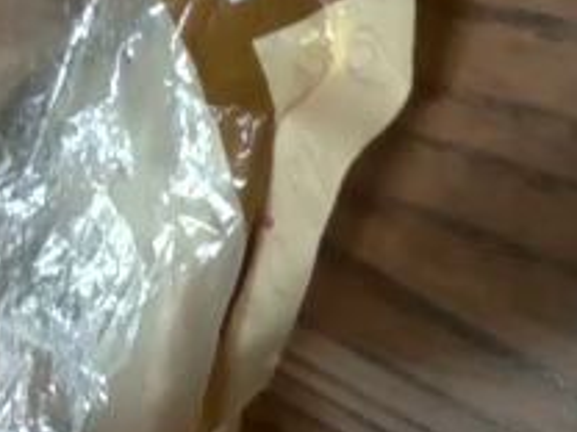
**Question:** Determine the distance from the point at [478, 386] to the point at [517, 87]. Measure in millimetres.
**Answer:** 34 mm

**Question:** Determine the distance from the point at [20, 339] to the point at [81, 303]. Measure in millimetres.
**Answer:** 11 mm

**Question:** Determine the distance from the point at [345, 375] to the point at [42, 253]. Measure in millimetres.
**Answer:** 38 mm

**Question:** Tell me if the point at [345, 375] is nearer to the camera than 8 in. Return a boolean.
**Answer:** True

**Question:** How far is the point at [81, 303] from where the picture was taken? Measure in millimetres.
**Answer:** 105 mm

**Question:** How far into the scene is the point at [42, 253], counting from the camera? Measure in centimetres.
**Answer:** 10.6 cm

